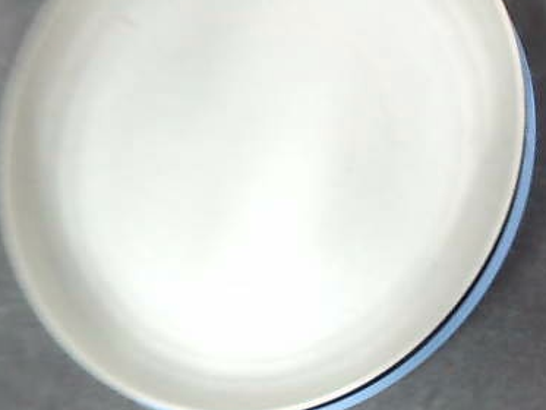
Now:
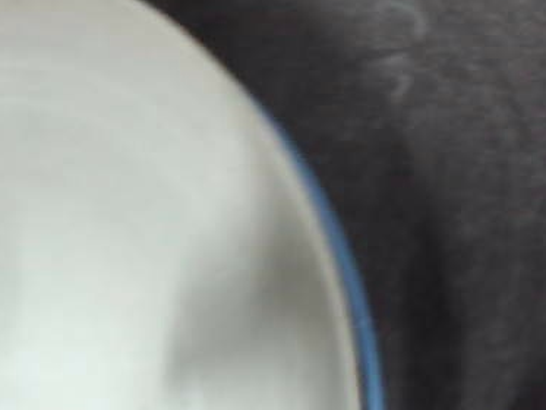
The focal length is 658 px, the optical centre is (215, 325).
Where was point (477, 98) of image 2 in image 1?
out of view
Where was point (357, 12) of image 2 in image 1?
out of view
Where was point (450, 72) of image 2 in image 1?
out of view
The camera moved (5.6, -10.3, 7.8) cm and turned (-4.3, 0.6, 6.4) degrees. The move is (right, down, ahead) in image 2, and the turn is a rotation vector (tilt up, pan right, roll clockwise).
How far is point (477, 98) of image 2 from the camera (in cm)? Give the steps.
Match in image 1: out of view, so can't triangulate
Estimated depth ≈ 14.2 cm
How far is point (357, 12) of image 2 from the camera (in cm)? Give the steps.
Match in image 1: out of view, so can't triangulate
Estimated depth ≈ 15.2 cm
